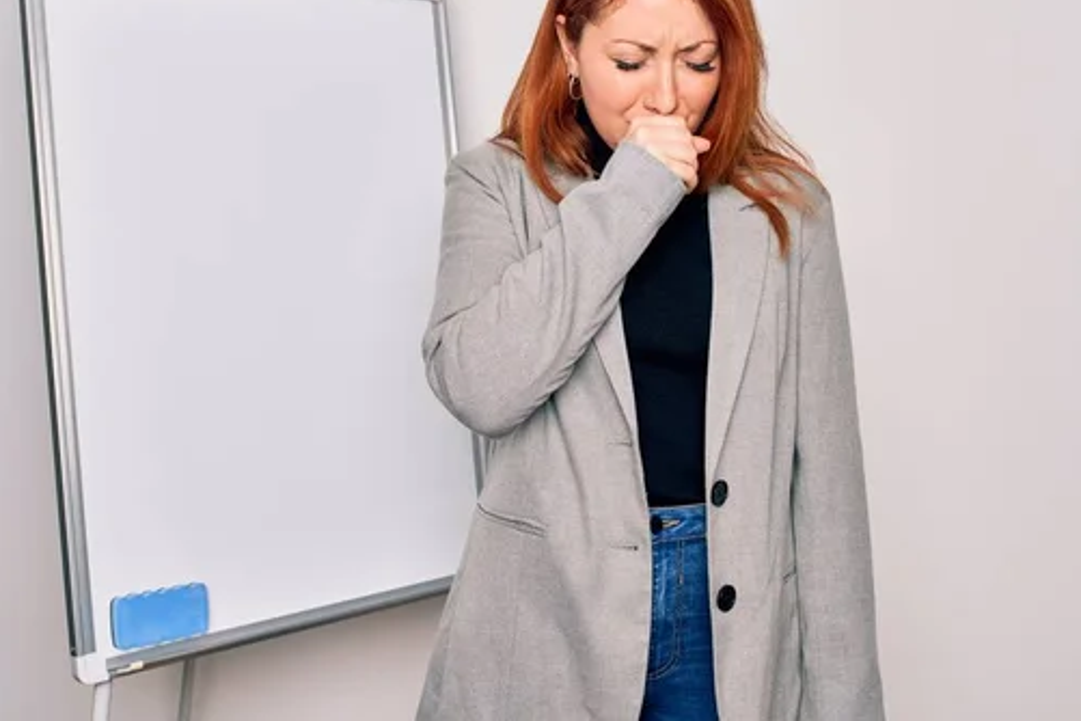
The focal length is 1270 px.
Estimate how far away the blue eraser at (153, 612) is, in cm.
166.3
